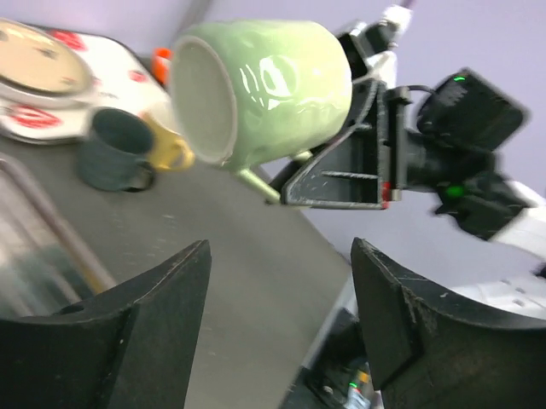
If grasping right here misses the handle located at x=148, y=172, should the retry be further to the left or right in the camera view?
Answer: left
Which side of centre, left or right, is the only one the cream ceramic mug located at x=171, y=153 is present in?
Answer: left
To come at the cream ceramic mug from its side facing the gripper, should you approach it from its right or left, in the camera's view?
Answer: right
